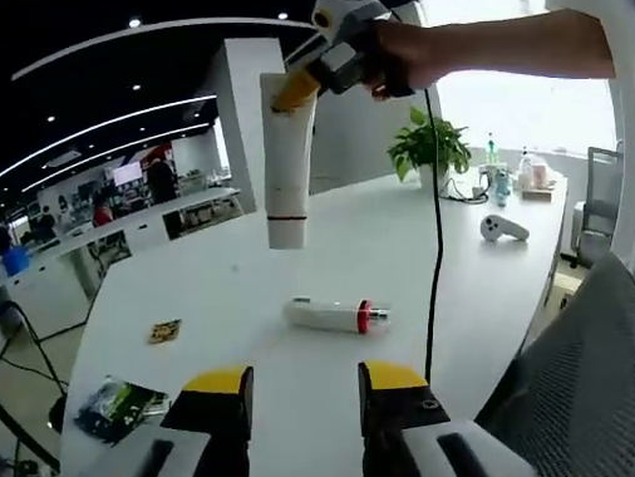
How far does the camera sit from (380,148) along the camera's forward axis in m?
2.929

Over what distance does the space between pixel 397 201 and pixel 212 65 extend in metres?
3.315

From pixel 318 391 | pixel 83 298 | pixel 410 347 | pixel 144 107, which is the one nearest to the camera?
pixel 318 391

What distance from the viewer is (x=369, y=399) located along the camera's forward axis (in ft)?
0.260

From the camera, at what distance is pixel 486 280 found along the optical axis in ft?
1.368

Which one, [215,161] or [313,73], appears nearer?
[313,73]

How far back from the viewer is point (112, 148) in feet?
13.993

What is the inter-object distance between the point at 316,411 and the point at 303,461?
0.065 meters

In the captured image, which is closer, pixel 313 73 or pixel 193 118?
pixel 313 73

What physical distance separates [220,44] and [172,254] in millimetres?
3038

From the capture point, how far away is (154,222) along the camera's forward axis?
2105 millimetres

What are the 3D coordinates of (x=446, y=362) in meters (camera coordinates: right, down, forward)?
(0.161, 0.150, 0.274)

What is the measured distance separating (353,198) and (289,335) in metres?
0.931

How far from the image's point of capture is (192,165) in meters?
4.953

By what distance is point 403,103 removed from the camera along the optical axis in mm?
2491

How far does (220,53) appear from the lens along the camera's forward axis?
2.535m

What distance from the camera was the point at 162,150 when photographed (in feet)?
15.191

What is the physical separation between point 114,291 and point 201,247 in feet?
1.130

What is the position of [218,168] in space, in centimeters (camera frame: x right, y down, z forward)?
(-207.5, -149.1, 521.8)

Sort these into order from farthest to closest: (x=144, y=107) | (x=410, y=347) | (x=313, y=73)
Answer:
(x=144, y=107), (x=410, y=347), (x=313, y=73)

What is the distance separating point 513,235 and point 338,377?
0.547 metres

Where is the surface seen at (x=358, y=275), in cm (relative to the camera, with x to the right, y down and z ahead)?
(8.2, 7.4, 52.3)

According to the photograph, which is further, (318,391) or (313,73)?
(318,391)
